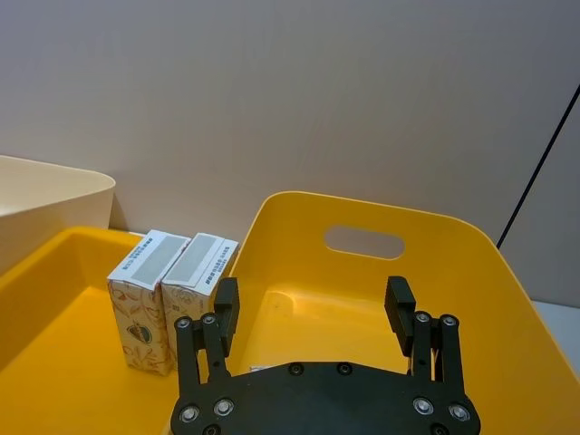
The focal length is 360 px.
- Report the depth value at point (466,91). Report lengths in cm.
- The camera is separated from point (466,91) by 31.6cm.
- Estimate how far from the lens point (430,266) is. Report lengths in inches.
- Measured from the camera, point (430,266) is 13.9in away.
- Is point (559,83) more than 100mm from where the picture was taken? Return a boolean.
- True
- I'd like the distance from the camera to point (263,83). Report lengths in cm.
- The distance between the lens and point (263,83) is 33.9cm.
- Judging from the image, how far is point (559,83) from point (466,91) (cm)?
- From point (559,83) to point (466,91) it is 7.5cm.
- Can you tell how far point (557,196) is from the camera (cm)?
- The depth of point (557,196) is 35.4cm.
